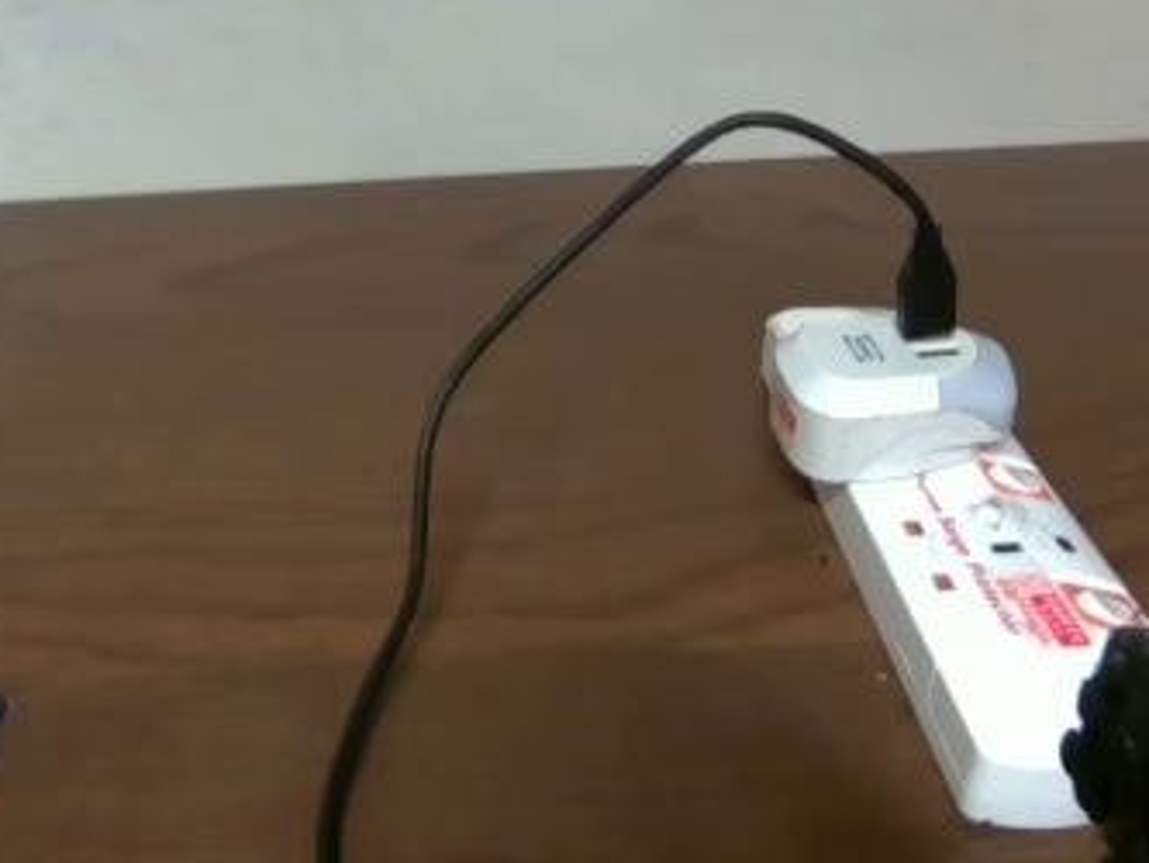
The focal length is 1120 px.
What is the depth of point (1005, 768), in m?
0.253
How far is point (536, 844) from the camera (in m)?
0.266
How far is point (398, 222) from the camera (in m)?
0.568
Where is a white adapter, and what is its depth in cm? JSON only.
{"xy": [988, 581], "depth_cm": 29.7}
